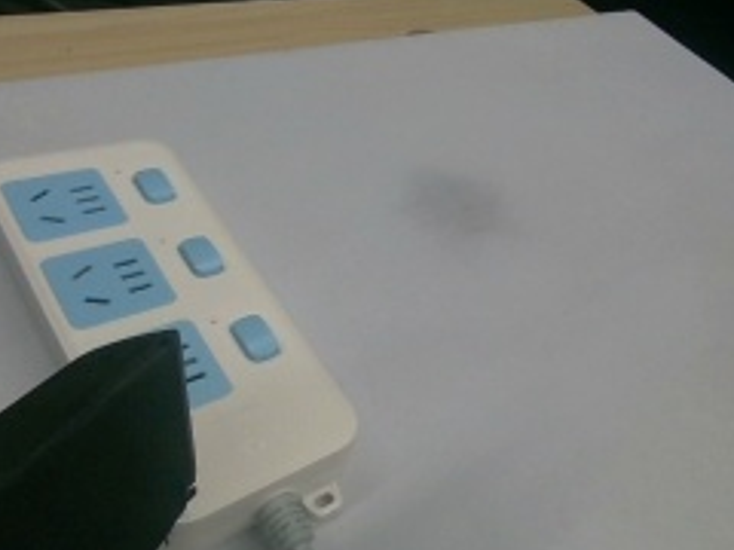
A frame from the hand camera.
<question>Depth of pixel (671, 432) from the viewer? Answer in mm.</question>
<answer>282 millimetres</answer>
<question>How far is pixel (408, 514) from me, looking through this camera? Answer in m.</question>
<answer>0.23 metres</answer>
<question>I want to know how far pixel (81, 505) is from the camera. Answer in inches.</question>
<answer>3 inches</answer>
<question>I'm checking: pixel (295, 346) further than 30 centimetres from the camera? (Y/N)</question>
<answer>N</answer>
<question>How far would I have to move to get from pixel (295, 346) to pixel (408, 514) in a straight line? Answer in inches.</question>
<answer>3 inches</answer>
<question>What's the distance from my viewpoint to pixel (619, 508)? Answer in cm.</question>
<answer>25 centimetres</answer>
